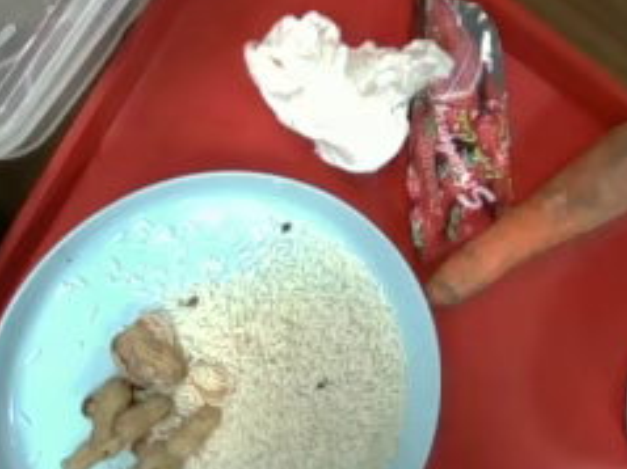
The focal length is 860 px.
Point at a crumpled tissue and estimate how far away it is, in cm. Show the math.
Position in the image: (326, 90)
Edges: (271, 30), (409, 121)
Size in pixels = sqrt((409 - 271)^2 + (121 - 30)^2) = 165 px
True size ≈ 6.4 cm
Distance = focal length * true size / size in pixels = 860 * 6.4 / 165 = 33.4 cm
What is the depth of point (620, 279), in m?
0.407
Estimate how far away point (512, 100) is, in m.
0.382
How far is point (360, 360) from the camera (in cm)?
36.2
